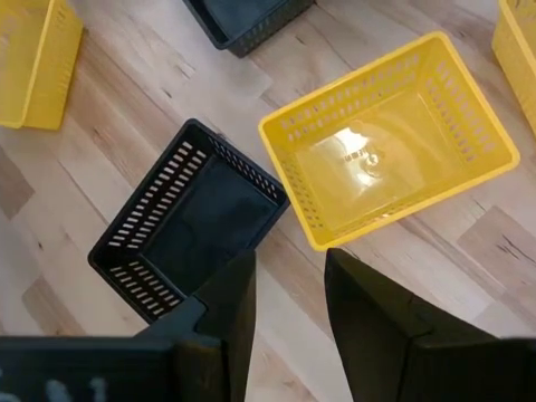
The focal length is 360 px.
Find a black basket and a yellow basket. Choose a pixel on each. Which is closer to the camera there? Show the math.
Black basket: pixel (235, 20), depth: about 36.3 cm
Yellow basket: pixel (391, 140), depth: about 31.7 cm
Comparison: 31.7 < 36.3
Closer to the camera: yellow basket
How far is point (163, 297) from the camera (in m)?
0.328
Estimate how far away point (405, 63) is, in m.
0.286
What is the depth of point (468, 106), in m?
0.267
